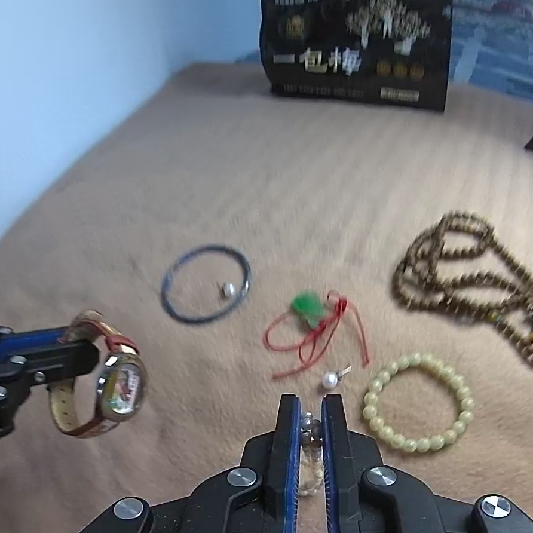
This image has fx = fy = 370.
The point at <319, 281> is 0.0 cm above the bed.
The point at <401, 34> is 9.2 cm above the bed.
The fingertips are 7.5 cm off the bed.
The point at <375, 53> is 6.7 cm above the bed.
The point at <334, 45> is 7.5 cm above the bed.
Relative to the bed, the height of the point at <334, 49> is 7.0 cm.
